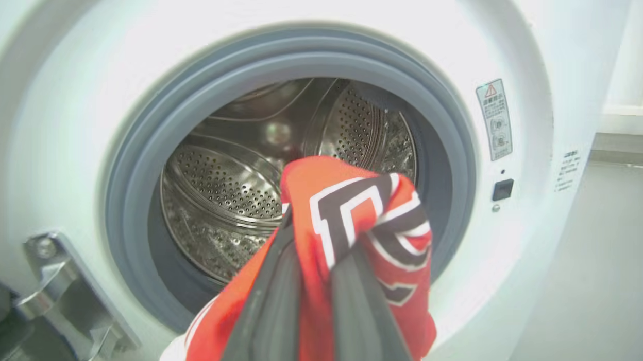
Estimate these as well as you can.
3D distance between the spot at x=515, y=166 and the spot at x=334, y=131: 41.0 cm
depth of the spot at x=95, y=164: 17.0 cm
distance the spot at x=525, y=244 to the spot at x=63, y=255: 45.1 cm
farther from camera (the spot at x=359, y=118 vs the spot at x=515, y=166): the spot at x=359, y=118
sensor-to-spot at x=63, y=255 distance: 18.8 cm
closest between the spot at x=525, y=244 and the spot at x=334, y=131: the spot at x=525, y=244
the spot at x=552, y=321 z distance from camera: 59.0 cm
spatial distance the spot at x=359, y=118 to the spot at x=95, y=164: 54.0 cm
